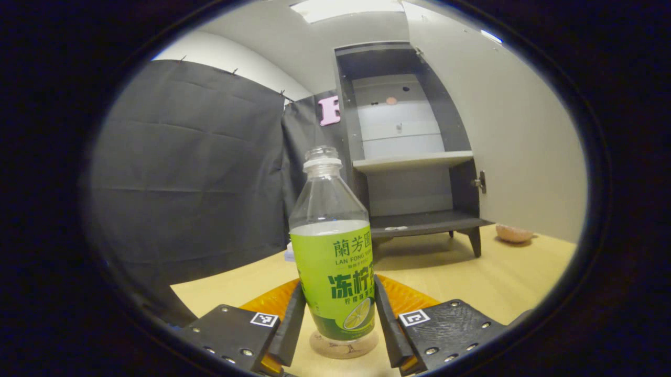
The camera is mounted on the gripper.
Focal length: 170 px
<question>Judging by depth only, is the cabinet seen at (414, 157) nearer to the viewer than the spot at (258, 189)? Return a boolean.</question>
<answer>true</answer>
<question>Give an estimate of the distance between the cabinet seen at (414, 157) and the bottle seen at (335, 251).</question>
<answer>approx. 410 mm</answer>
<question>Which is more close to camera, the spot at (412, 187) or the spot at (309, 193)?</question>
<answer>the spot at (309, 193)</answer>
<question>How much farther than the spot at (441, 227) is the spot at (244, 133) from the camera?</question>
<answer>approx. 634 mm</answer>
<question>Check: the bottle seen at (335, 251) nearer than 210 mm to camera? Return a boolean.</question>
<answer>true</answer>
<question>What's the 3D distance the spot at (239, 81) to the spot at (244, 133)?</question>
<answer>approx. 606 mm</answer>
